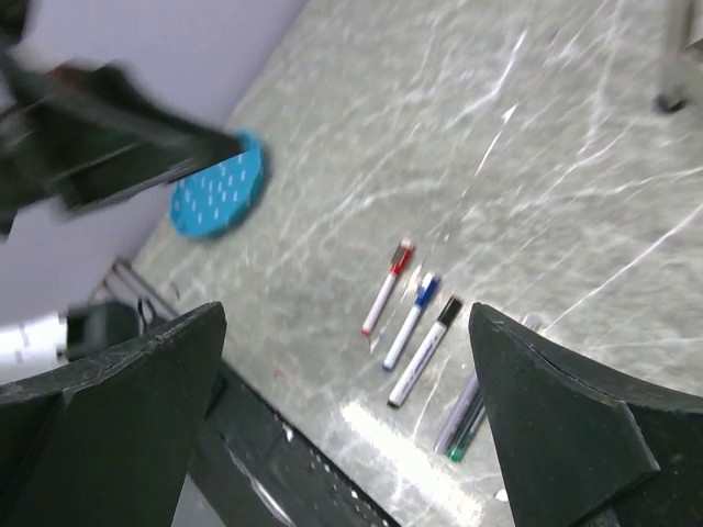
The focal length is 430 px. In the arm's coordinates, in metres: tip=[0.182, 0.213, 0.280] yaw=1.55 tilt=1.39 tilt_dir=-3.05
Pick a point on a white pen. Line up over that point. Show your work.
White pen: pixel (425, 350)
Spot straight below the gripper: (520, 415)
Gap right in the picture ≈ -0.076 m
Gap up in the picture ≈ 0.063 m
Picture right, in the arm's axes = (cos(yaw), sin(yaw)) = (cos(1.55), sin(1.55)) = (0.021, 1.000)
Picture up, in the arm's axes = (-sin(yaw), cos(yaw)) = (-1.000, 0.021)
Move = gap right · picture right + gap up · picture up = -0.076 · (0.021, 1.000) + 0.063 · (-1.000, 0.021) = (-0.065, -0.075) m
Target = tip + move = (0.182, 0.213) + (-0.065, -0.075) = (0.117, 0.138) m
Distance to move = √((-0.065)² + (-0.075)²) = 0.099 m
Already lined up (within 0.02 m)? 0.099 ≥ 0.02, so no
